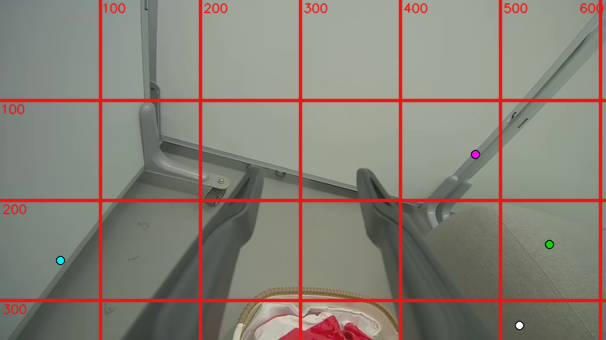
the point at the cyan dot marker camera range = 33.9 cm
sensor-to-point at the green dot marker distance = 42.3 cm
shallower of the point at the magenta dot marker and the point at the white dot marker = The point at the white dot marker
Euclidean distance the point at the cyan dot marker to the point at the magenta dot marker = 104.3 cm
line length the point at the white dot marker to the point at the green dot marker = 17.4 cm
